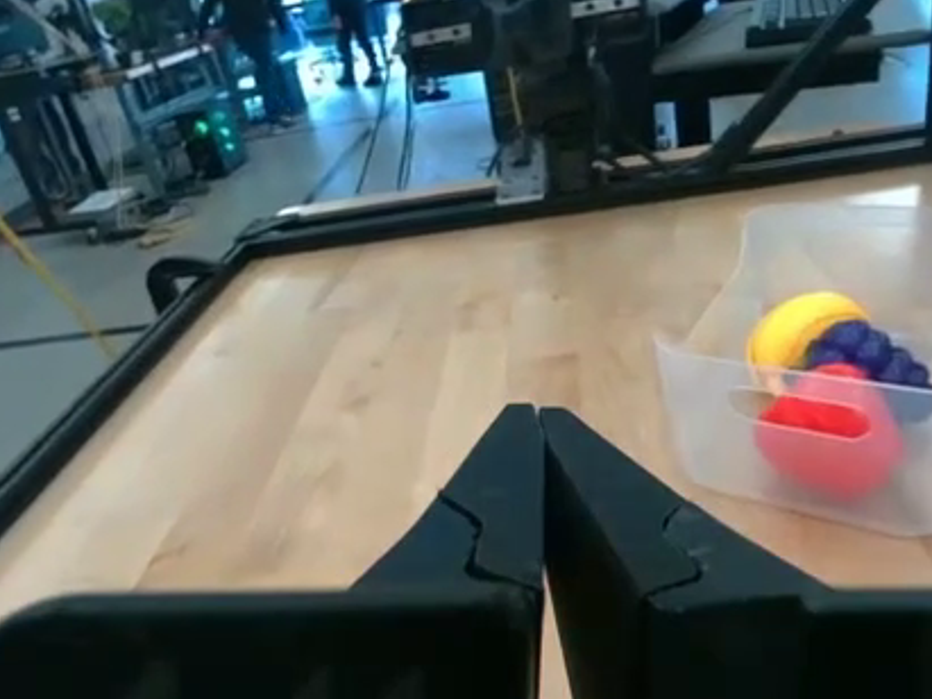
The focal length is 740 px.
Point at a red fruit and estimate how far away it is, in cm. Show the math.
Location: (826, 432)
Endpoints: (792, 391), (879, 487)
Size in the image = √((879 - 792)² + (487 - 391)²) = 130 px
True size ≈ 5.4 cm
Depth = focal length × true size / size in the image = 740 × 5.4 / 130 = 30.7 cm
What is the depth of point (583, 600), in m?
0.079
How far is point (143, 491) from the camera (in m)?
0.450
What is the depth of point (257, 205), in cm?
426.0
